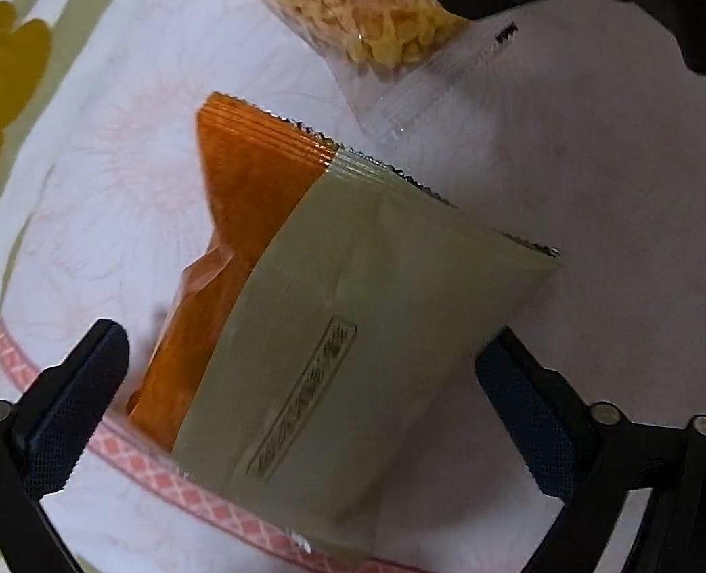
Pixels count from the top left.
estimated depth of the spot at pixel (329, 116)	13 centimeters
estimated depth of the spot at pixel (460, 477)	14 centimeters
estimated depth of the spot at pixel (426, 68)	13 centimeters
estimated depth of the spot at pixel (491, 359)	10 centimeters
